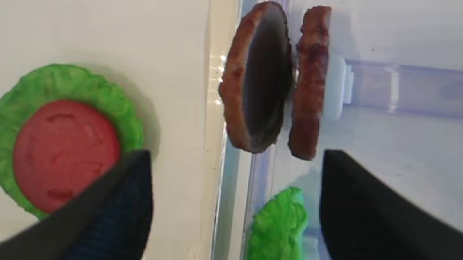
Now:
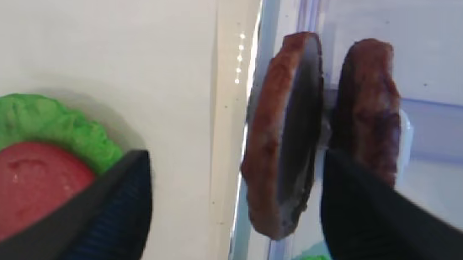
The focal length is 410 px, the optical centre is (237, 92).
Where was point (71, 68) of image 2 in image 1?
[95, 46]
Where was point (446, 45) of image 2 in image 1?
[388, 18]
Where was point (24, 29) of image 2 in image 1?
[59, 15]
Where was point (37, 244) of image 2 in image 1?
on the gripper
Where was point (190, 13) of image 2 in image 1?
[188, 0]
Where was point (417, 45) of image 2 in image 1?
[366, 19]
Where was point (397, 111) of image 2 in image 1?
[325, 45]
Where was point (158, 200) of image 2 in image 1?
[164, 152]
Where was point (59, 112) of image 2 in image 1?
[86, 76]
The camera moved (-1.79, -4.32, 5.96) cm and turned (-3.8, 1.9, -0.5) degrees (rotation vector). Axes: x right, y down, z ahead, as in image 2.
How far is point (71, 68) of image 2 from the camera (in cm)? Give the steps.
Same point in image 1: (95, 46)
Lens distortion: small
Without the rotation = (95, 46) rotated by (3.8, -1.9, 0.5) degrees = (79, 16)
Parallax in y = 16 - 68 = -52 px
Pixels from centre = 16 - 92 = -76 px
Depth = (focal length * move down - pixels from centre * move ahead) / parallax = (410 * (-4.32) - (-76) * 5.96) / (-52) = (-1771.2 - (-452.96)) / (-52) = -1318.24 / (-52) = 25.4 cm
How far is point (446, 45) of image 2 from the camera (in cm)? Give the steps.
Same point in image 1: (388, 18)
Lens distortion: small
Without the rotation = (388, 18) rotated by (3.8, -1.9, 0.5) degrees = (376, -8)
Parallax in x = 376 - 446 = -70 px
Pixels from centre = 376 - 237 = 139 px
Depth = (focal length * move right - pixels from centre * move ahead) / parallax = (410 * (-1.79) - 139 * 5.96) / (-70) = (-733.9 - 828.44) / (-70) = -1562.34 / (-70) = 22.3 cm
